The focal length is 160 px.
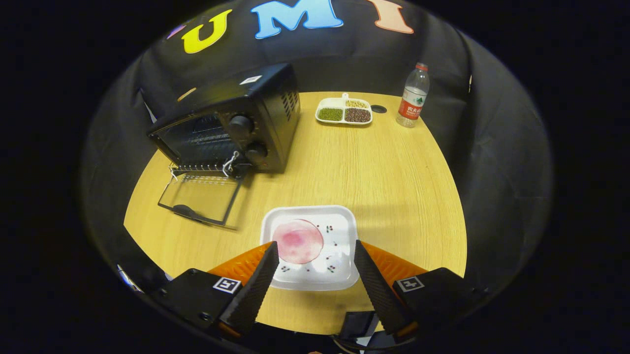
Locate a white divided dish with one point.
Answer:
(343, 111)

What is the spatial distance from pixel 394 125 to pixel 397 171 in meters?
0.19

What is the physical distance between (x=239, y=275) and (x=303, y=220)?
173 mm

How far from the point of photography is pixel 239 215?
26.2 centimetres

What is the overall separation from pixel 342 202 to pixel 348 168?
0.267ft

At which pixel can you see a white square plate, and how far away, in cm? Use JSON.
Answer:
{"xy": [339, 221], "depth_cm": 24.2}

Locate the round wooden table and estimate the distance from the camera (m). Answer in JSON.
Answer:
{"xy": [393, 187], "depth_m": 0.268}

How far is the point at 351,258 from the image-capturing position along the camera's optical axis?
0.688ft

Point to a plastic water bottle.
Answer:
(413, 96)

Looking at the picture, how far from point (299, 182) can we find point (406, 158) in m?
0.24

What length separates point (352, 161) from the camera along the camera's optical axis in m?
0.31

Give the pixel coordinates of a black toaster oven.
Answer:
[246, 117]

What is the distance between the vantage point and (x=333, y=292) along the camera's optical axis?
17.6cm

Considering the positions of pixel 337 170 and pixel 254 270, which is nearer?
pixel 254 270

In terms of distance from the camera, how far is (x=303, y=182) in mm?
295

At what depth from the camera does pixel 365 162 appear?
0.31 m

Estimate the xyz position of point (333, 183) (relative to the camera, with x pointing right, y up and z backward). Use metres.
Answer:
(0.025, -0.007, -0.287)

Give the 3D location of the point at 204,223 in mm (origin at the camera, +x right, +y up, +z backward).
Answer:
(-243, -107, -255)

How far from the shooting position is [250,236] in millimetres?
235

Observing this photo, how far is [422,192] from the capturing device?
25.8 cm

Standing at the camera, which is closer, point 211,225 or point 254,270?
point 254,270
